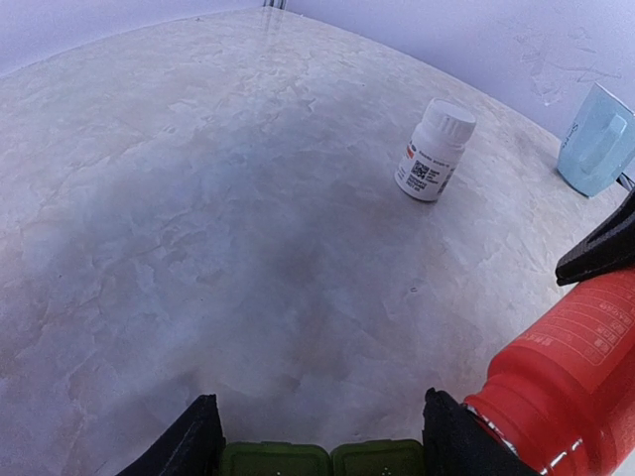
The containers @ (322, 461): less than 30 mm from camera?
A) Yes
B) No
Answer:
B
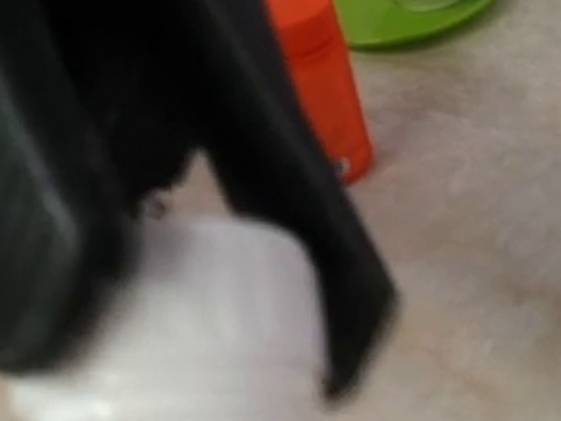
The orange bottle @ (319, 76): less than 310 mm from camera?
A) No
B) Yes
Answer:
A
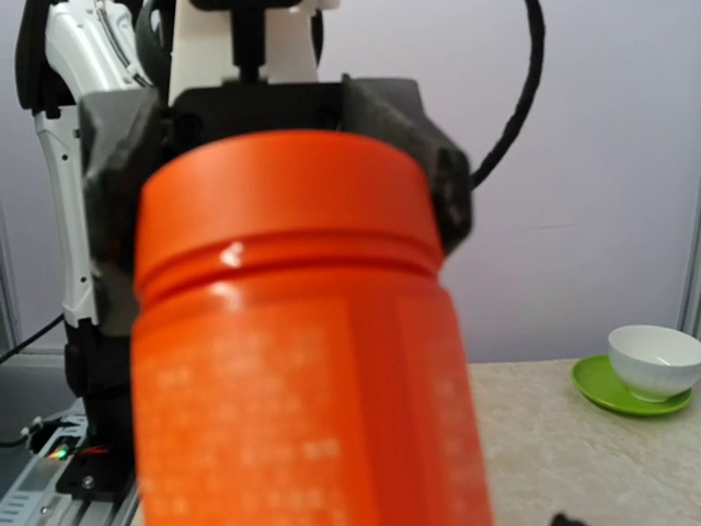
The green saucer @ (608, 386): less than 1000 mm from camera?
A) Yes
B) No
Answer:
A
